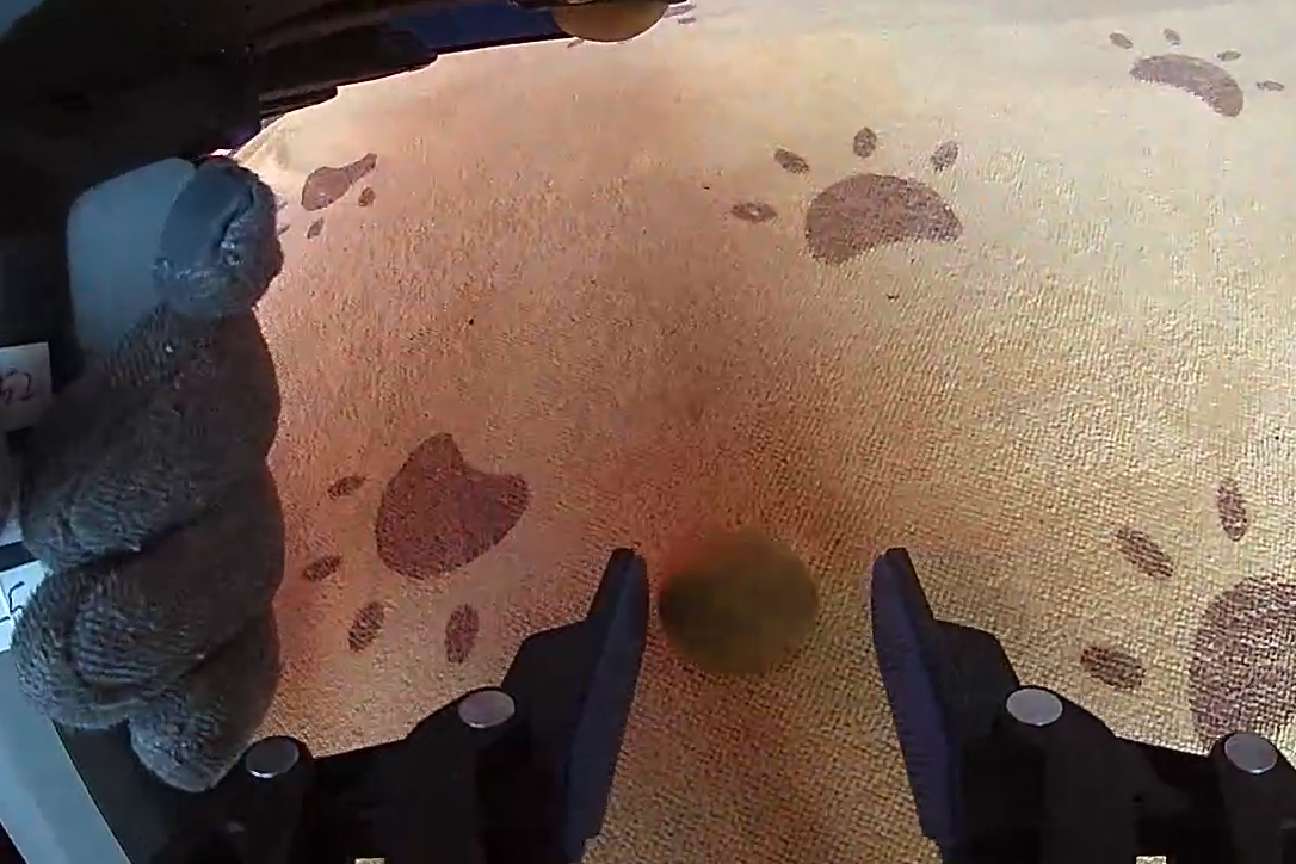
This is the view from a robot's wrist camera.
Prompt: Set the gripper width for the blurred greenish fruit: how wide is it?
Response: 1.2 in

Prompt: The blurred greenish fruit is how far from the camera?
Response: 5.6 in

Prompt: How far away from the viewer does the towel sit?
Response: 6.5 in

